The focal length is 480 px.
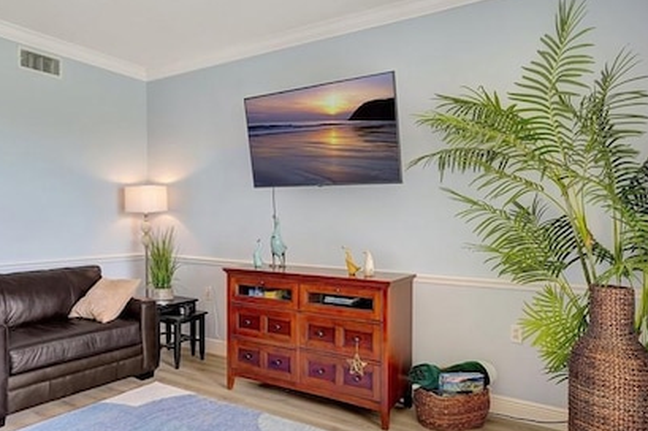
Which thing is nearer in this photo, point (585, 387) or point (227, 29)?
point (585, 387)

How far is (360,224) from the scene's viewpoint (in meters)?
3.63

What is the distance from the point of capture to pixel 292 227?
3.92 meters

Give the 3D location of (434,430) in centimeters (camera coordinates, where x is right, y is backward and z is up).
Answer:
(64, -291, -127)

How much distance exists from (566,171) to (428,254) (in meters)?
1.31

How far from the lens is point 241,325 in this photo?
345 cm

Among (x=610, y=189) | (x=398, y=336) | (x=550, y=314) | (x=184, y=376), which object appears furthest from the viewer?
(x=184, y=376)

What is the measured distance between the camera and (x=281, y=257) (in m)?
3.63

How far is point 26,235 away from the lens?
374cm

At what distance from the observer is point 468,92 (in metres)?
3.27

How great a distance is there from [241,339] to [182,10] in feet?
7.95

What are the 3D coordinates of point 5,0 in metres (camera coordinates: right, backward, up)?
(-2.22, -3.16, 1.49)

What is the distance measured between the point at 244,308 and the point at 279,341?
362 mm

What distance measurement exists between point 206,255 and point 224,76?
1.64 m

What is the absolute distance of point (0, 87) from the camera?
3582 mm

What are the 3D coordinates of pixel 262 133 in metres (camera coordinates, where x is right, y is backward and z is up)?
(-0.49, -3.71, 0.63)

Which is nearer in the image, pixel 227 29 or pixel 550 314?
pixel 550 314

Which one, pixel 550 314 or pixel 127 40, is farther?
pixel 127 40

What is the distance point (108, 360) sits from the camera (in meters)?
3.29

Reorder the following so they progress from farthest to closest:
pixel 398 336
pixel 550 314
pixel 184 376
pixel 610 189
1. pixel 184 376
2. pixel 398 336
3. pixel 550 314
4. pixel 610 189

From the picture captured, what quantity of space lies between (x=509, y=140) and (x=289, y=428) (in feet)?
6.44

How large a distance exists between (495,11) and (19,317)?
12.6 feet

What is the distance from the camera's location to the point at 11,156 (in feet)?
12.0
